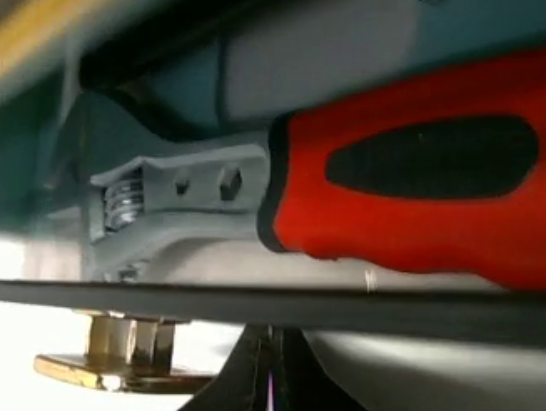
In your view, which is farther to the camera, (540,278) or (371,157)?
(371,157)

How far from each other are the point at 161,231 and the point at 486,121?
0.082 metres

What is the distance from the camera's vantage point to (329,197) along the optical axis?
4.59 inches

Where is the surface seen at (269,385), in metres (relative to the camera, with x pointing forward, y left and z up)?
(0.110, 0.001, -0.030)

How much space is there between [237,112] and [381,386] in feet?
0.219

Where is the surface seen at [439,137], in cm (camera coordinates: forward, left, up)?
(10.3, -2.6, 1.1)

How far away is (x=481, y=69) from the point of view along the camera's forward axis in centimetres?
10.1

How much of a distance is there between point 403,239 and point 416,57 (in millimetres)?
33

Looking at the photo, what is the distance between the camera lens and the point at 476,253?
97 mm

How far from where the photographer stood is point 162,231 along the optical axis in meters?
0.153

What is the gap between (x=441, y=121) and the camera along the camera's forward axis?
0.341ft

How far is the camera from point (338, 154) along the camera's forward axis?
11.8cm

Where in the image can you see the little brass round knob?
(117, 365)

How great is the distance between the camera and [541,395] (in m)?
0.101

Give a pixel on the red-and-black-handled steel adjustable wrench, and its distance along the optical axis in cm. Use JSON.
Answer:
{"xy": [488, 169], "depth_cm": 9.6}

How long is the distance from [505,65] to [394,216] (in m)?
0.028

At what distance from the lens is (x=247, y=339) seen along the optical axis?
128mm
